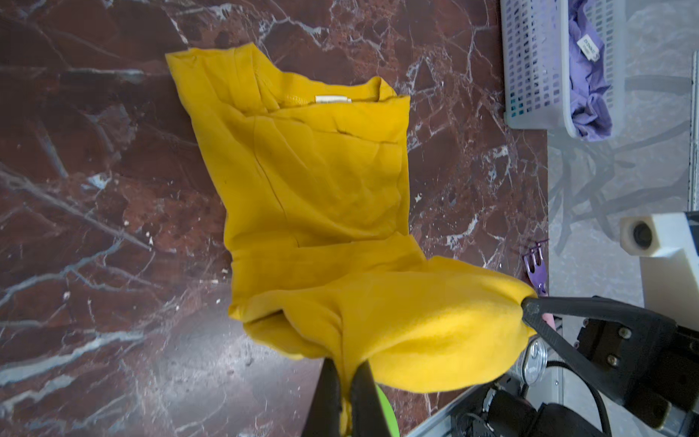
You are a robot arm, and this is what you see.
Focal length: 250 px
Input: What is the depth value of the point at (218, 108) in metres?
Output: 0.212 metres
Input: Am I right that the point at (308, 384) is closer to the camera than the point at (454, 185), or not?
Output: yes
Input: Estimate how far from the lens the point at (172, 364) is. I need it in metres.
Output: 0.212 metres
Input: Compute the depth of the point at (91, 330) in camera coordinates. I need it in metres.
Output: 0.185 metres
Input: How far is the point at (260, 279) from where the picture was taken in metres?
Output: 0.215 metres
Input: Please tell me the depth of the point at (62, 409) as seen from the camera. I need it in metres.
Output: 0.178 metres
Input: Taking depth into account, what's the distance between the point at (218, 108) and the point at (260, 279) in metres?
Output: 0.139 metres
